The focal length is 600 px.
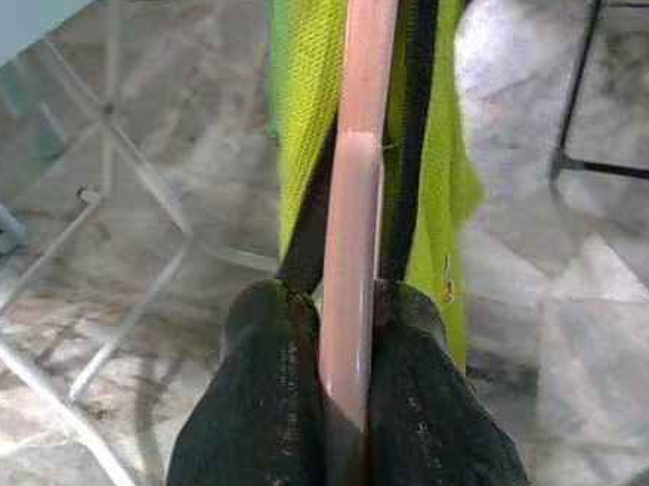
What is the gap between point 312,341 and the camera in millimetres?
74

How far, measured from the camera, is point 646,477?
1.310ft

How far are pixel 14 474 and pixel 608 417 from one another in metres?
0.909

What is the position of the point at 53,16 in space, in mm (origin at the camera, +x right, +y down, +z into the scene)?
(-134, -112, 293)

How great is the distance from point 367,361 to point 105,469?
846 millimetres

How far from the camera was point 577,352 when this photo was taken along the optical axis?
98.0 cm

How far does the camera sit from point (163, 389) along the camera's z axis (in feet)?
3.152

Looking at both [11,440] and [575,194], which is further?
[575,194]

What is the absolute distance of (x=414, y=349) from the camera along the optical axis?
71mm

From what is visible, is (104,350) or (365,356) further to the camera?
(104,350)

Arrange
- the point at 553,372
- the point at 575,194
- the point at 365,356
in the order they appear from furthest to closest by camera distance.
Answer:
the point at 575,194 > the point at 553,372 > the point at 365,356

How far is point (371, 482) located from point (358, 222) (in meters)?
0.031

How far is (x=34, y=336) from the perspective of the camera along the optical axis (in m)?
1.046

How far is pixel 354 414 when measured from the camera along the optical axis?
0.220ft

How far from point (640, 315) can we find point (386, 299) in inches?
42.26

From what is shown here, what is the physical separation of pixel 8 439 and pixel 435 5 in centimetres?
103.4

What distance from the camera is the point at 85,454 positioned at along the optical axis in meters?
0.893

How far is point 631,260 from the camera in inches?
43.24

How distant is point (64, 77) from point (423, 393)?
2.933ft

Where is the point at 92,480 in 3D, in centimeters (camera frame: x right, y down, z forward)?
(-35.3, 36.3, 86.5)

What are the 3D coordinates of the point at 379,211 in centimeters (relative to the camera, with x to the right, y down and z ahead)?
(0.7, -0.4, 8.0)

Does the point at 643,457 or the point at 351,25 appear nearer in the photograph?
the point at 351,25

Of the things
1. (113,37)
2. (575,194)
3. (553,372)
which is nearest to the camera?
(113,37)
